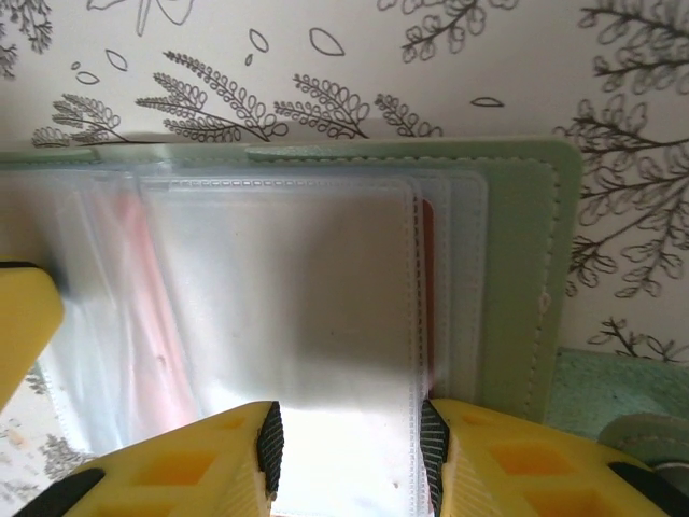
**Say the depth of the spot at pixel x=223, y=176. Give it in centimeters.**
I'd estimate 8.6 centimetres.

**So how far is the spot at pixel x=199, y=254 from the spot at pixel x=668, y=325? Give it in centimeters.**
It's about 9.3 centimetres.

**What's the camera depth reading for the spot at pixel x=206, y=329? Give it in centimeters.**
About 10.3 centimetres from the camera.

**Compare the spot at pixel x=199, y=254 with the spot at pixel x=668, y=325: which one is closer to the camera?**
The spot at pixel x=668, y=325 is in front.

**What is the distance between the spot at pixel x=223, y=176 and the spot at pixel x=641, y=172, measured point to point? Give it in centimeters.**
Around 7.5 centimetres, point to point.

**How far does the spot at pixel x=357, y=388 lie from the point of view of this shot? Give it in centimeters.**
Around 9.5 centimetres.

